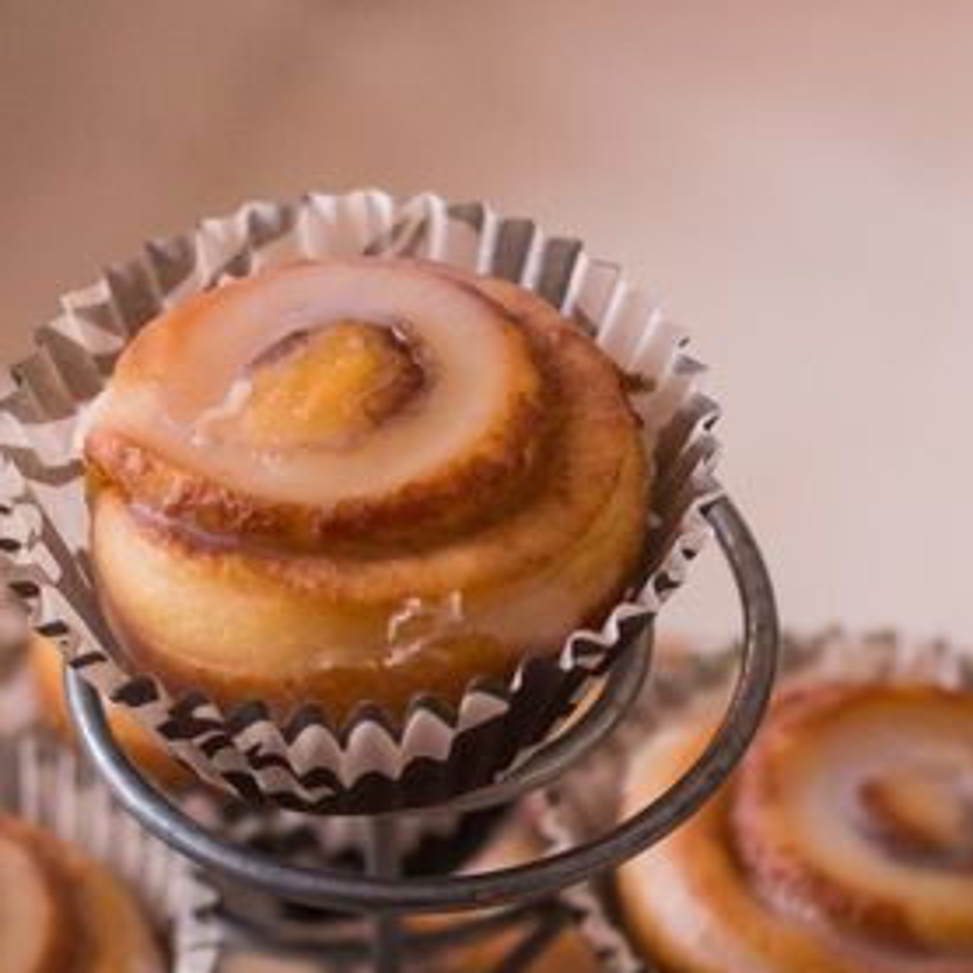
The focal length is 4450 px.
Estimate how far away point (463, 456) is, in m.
0.394
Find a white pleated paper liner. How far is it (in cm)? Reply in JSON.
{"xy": [362, 736], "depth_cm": 39.5}
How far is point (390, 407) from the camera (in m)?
0.394
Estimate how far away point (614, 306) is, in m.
0.424
